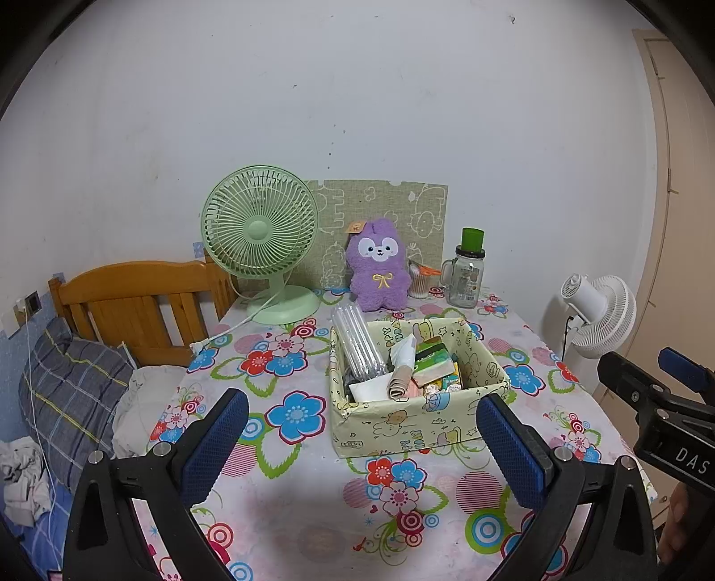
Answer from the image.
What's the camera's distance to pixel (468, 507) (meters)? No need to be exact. approximately 0.22 m
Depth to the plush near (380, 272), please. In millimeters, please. approximately 595 mm
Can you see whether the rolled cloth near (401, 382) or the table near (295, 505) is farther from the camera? the rolled cloth
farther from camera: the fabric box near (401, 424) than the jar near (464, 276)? no
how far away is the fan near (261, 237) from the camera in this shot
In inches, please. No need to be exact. approximately 17 in
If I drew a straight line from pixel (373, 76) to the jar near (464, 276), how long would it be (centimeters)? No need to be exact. approximately 54 cm
